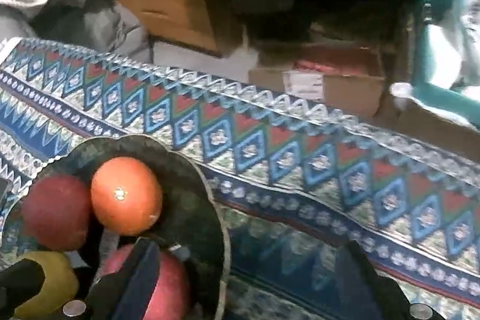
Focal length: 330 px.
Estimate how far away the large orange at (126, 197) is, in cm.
27.2
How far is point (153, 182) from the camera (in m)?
0.26
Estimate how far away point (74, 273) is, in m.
0.25
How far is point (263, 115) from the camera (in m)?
0.30
